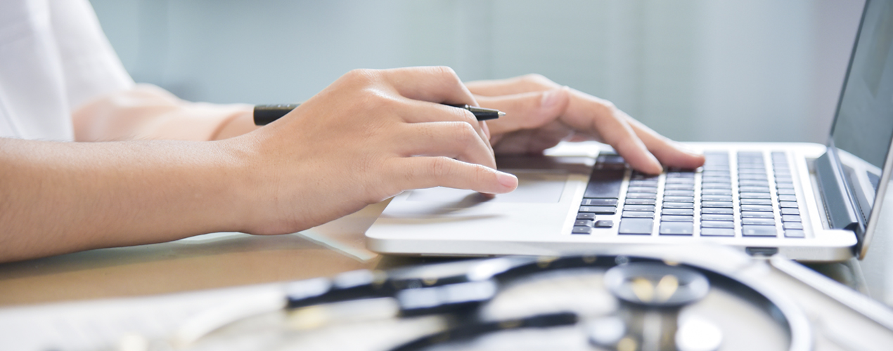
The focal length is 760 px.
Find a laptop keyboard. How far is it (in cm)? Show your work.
Position in the image: (695, 198)
Edges: (581, 203), (794, 196)
Apparent span = √((794 - 581)² + (203 - 196)²) = 213 px
True span ≈ 9.5 cm
Depth = focal length × true span / apparent span = 760 × 9.5 / 213 = 33.9 cm
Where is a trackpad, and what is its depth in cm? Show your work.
Position in the image: (522, 194)
Edges: (406, 199), (565, 182)
Apparent span = √((565 - 406)² + (199 - 182)²) = 160 px
True span ≈ 7.8 cm
Depth = focal length × true span / apparent span = 760 × 7.8 / 160 = 37.0 cm
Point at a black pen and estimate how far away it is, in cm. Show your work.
Position in the image: (285, 109)
Edges: (254, 112), (505, 112)
Apparent span = 505 - 254 = 251 px
True span ≈ 13.1 cm
Depth = focal length × true span / apparent span = 760 × 13.1 / 251 = 39.7 cm
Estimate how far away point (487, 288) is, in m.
0.22
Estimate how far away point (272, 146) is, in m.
0.34
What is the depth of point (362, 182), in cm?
33.4
